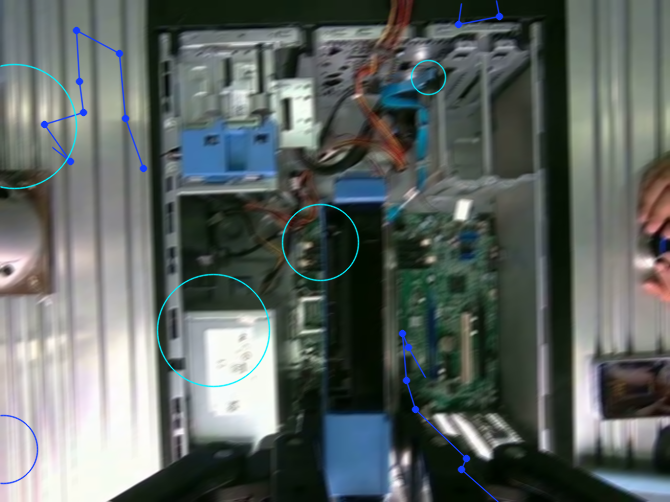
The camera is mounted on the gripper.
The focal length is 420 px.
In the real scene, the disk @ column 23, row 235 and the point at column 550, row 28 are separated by 59.8 centimeters, point to point.
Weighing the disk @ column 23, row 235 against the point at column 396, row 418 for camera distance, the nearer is the point at column 396, row 418.
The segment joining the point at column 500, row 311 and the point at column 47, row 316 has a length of 56.8 centimeters.
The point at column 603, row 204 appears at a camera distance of 52.5 centimeters.
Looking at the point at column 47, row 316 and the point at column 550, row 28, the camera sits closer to the point at column 550, row 28.
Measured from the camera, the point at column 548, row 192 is 35.3 centimeters away.
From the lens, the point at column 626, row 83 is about 52.4 centimeters away.
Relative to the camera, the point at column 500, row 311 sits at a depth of 49.6 centimeters.
